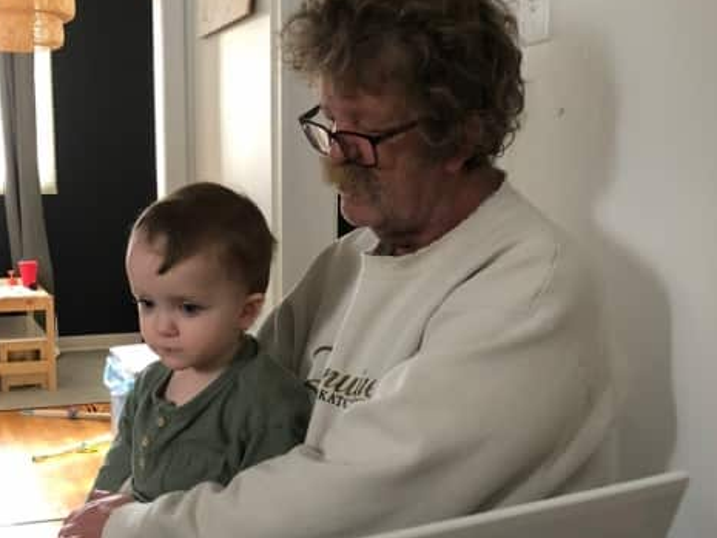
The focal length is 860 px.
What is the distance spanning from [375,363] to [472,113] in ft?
1.01

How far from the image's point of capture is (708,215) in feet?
3.32

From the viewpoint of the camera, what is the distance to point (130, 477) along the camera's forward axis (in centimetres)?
121

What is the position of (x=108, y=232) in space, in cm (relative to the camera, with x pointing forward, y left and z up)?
(509, 149, 22)

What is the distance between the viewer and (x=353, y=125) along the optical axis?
1007mm

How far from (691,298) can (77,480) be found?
2.47 meters

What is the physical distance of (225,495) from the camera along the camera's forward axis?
823 millimetres

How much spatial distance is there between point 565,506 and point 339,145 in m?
0.52

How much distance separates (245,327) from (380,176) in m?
0.28

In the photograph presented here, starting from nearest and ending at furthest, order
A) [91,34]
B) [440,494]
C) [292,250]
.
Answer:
[440,494] < [292,250] < [91,34]

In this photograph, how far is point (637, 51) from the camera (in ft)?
3.60

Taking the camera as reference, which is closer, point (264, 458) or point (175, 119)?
point (264, 458)

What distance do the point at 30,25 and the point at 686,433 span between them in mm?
2493

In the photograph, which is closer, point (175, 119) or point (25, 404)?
point (175, 119)

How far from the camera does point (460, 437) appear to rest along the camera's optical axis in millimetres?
790

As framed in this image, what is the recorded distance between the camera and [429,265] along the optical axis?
3.23 feet

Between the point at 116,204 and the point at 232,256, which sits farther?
the point at 116,204

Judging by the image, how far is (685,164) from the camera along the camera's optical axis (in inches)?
40.8

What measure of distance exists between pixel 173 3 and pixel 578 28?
1.80 metres

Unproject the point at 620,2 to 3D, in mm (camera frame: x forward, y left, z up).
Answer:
(1125, -335, 341)

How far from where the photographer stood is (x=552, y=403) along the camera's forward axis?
2.73 ft

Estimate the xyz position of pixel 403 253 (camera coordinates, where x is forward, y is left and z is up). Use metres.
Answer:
(1.08, -0.06, 0.02)

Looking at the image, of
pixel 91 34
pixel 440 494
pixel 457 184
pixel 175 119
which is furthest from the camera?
pixel 91 34
